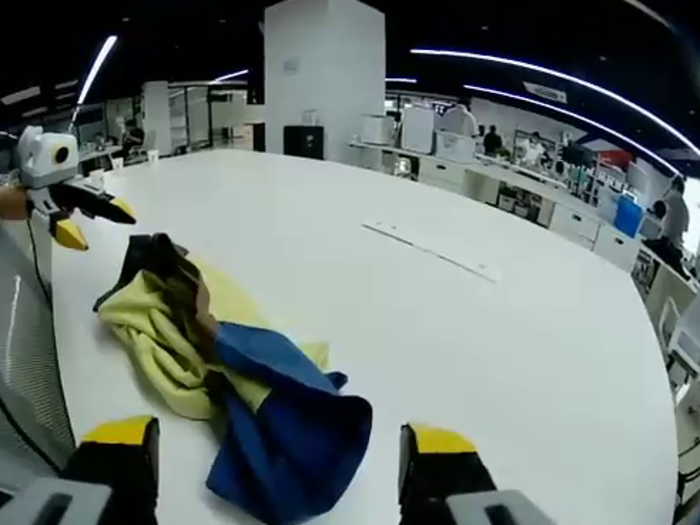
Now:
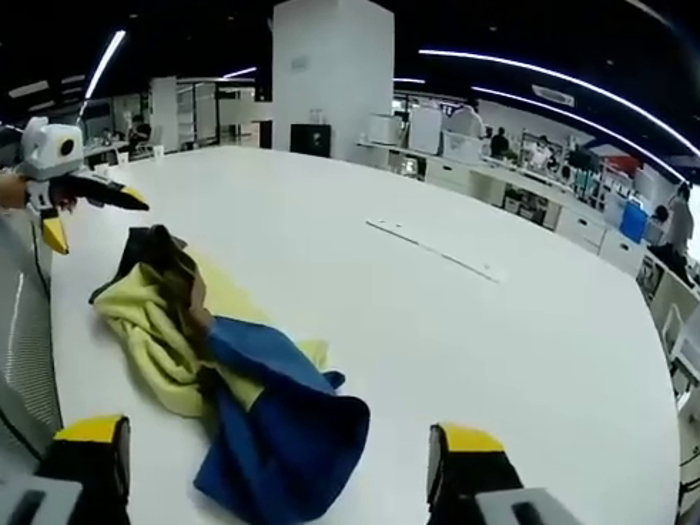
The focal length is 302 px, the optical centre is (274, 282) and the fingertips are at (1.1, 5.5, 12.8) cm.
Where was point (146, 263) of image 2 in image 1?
[148, 270]
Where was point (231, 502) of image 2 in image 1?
[242, 501]
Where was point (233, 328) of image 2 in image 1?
[237, 333]
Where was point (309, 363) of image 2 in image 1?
[311, 365]
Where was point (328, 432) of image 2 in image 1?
[333, 431]
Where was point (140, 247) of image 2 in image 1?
[142, 254]
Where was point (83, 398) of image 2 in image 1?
[90, 404]
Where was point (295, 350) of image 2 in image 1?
[298, 352]
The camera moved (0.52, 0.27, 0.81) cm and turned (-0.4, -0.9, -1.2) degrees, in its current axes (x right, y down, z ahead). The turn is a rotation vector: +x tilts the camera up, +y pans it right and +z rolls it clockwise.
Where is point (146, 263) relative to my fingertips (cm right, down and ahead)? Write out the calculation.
In image 1: (148, 270)
Lens distortion: small
With the camera's turn undone = (148, 270) rotated by (0.4, 0.9, 1.2) degrees = (154, 265)
Parallax in x = 154 - 146 = 8 px, too small to triangulate
Depth ≈ 30.4 cm
Right of the camera ≈ -13.9 cm
Down from the camera ≈ -2.1 cm
From the fingertips = (right, down, depth) - fingertips = (-13.9, -2.1, 30.4) - (1.1, 5.5, 12.8) = (-15.0, -7.6, 17.6) cm
Between the fingers? no
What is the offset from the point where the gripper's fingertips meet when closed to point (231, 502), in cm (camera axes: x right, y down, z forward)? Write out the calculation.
In image 1: (242, 501)
Lens distortion: too large to triangulate
Depth ≈ 13.7 cm
Right of the camera ≈ -2.4 cm
Down from the camera ≈ 12.6 cm
From the fingertips = (right, down, depth) - fingertips = (-2.4, 12.6, 13.7) - (1.1, 5.5, 12.8) = (-3.5, 7.1, 0.9) cm
Between the fingers? no
